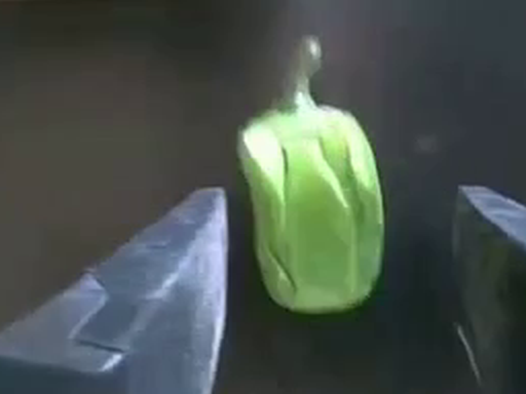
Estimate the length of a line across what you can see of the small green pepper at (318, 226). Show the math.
True span ≈ 4.8 cm
Edge pixels: (294, 79), (333, 310)
Span in pixels = √((333 − 294)² + (310 − 79)²) = 234 px
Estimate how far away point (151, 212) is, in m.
0.137
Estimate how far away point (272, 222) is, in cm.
11.6
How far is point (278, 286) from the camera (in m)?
0.119
